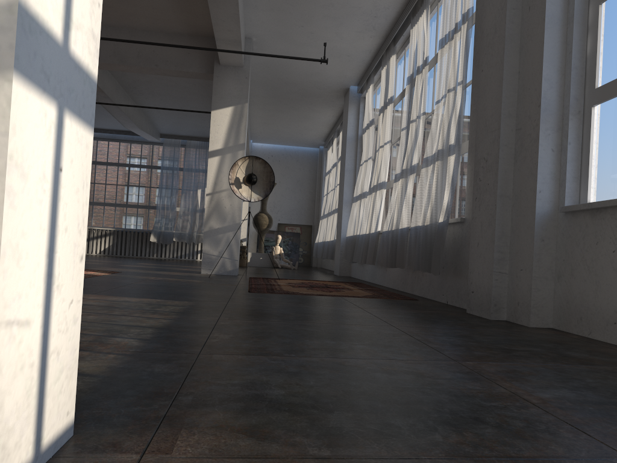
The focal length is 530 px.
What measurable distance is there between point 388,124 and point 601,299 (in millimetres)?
5552

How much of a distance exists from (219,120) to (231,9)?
2339mm

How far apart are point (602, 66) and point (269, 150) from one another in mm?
14840

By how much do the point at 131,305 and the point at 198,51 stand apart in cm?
645

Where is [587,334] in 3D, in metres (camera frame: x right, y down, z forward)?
(1.65, 0.59, 3.43)

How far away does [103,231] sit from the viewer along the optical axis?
54.9ft

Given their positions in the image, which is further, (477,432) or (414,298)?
(414,298)

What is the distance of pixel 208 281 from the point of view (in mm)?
6924

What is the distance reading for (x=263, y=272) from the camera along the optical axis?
10.9 meters

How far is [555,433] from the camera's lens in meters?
1.41

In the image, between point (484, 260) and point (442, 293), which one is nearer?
point (484, 260)

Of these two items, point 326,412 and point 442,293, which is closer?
point 326,412

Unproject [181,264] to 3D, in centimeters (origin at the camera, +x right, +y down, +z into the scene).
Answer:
(-345, 50, 1231)

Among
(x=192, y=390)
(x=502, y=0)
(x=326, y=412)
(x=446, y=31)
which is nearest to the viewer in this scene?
(x=326, y=412)

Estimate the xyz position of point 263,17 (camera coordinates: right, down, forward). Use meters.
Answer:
(-1.03, -3.42, 8.09)

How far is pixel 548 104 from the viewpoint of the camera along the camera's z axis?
12.6 feet

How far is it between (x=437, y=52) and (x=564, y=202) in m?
3.56

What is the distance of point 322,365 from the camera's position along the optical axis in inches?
82.2

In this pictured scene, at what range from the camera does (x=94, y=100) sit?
120 centimetres

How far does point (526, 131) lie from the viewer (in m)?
4.03

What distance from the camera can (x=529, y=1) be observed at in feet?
13.5

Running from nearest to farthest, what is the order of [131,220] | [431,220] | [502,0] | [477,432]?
1. [477,432]
2. [502,0]
3. [431,220]
4. [131,220]

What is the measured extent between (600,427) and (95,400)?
140cm
